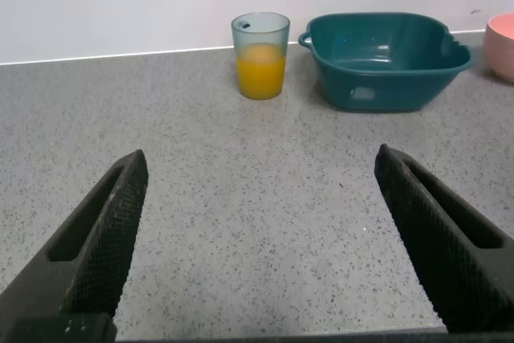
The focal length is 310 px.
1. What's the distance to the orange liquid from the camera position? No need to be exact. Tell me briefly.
Estimated at 17 inches.
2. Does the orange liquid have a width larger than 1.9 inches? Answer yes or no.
yes
